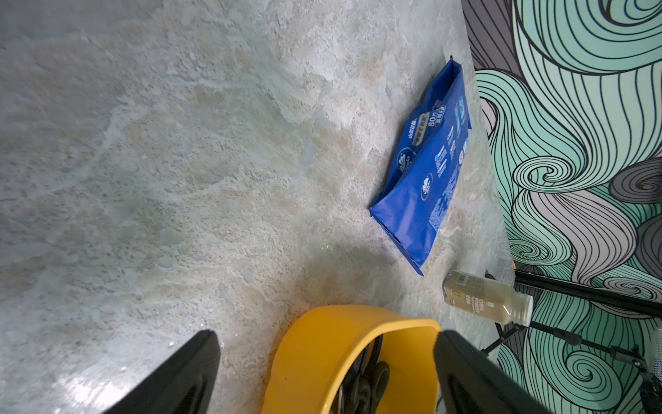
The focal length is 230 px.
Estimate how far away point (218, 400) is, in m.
0.146
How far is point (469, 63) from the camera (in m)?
0.375
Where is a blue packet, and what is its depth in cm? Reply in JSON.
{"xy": [410, 207], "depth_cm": 23.8}
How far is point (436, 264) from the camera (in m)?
0.353
